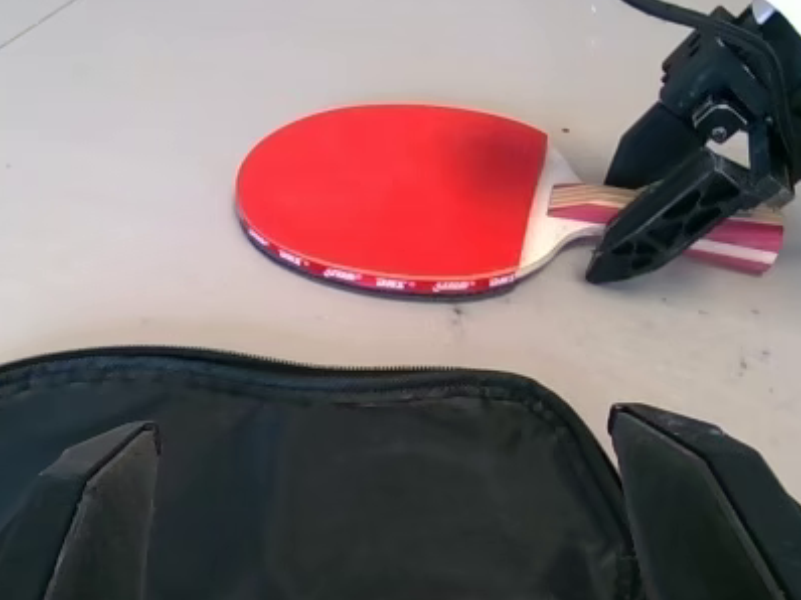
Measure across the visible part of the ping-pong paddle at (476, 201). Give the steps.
Physical span: about 19.1 cm
Edge pixels: (236, 193), (618, 207)
Apparent span = sqrt((618 - 236)^2 + (207 - 193)^2) = 382 px
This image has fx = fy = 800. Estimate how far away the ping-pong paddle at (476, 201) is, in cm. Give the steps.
Depth = focal length * physical span / apparent span = 800 * 19.1 / 382 = 40.0 cm
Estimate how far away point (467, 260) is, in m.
0.37
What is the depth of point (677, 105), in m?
0.36
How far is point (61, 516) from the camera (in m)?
0.10
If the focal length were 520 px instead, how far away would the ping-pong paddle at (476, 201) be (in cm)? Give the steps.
Depth = focal length * physical span / apparent span = 520 * 19.1 / 382 = 26.0 cm
